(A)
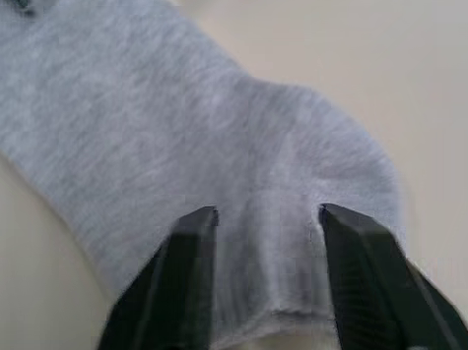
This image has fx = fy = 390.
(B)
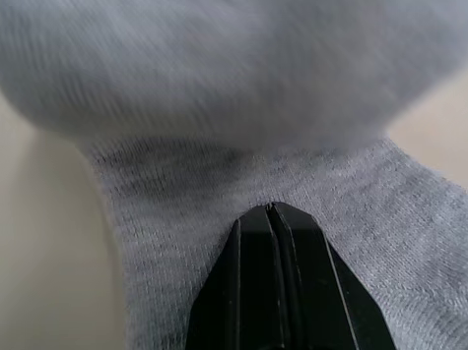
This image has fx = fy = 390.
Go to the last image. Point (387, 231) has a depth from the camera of 9 cm.
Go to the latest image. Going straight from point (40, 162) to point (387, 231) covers 9 cm.
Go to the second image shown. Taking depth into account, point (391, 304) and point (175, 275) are 5 cm apart.
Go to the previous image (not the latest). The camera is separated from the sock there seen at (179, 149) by 13 cm.
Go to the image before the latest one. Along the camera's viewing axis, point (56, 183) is 14 cm out.
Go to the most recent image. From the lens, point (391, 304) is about 8 cm away.
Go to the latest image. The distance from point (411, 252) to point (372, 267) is 1 cm.
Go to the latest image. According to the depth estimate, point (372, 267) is 9 cm from the camera.
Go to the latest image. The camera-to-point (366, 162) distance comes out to 10 cm.
